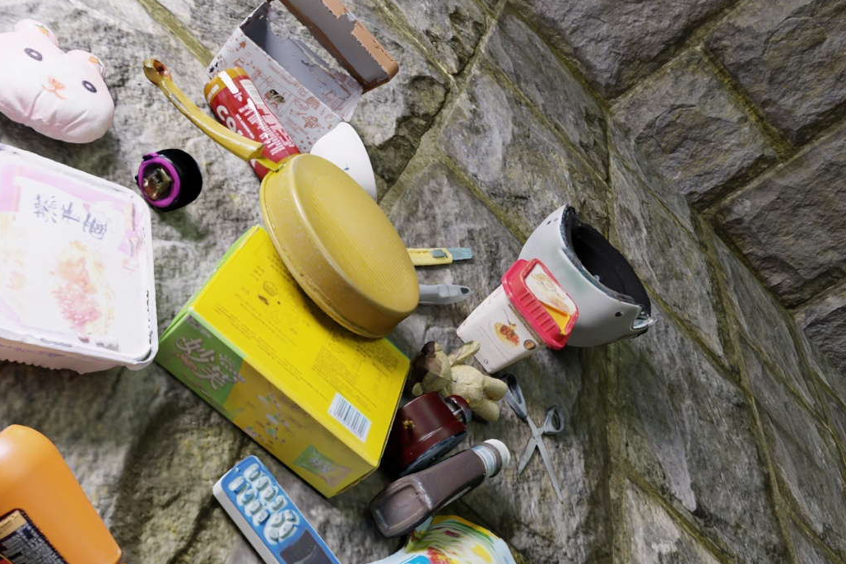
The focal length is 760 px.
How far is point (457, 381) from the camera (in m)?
0.845
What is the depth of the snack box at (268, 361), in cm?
68.8
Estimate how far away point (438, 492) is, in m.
0.721
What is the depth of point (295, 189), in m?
0.704
